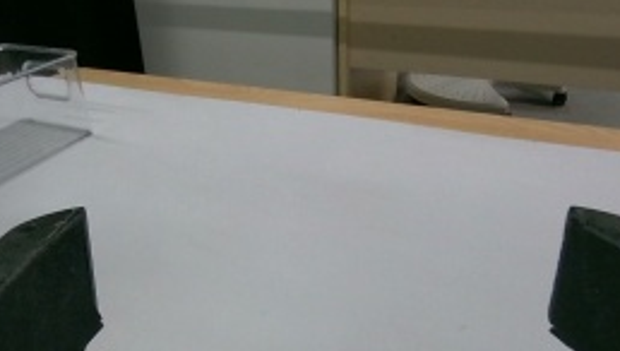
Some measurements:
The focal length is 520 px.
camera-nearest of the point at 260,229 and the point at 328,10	The point at 260,229
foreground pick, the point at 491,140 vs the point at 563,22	The point at 491,140
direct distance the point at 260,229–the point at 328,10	131.2 centimetres
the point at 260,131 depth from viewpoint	45.0 centimetres
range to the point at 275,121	46.6 centimetres
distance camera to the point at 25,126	41.5 centimetres
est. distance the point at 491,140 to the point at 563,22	108.7 centimetres
